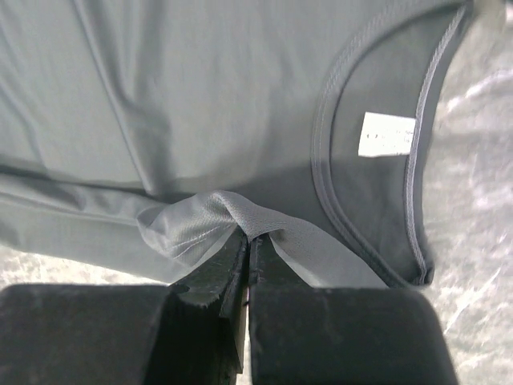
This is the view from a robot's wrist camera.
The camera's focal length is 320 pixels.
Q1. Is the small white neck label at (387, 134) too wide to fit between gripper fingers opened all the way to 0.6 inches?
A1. Yes

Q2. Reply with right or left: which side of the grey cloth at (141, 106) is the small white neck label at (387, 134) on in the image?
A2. Right

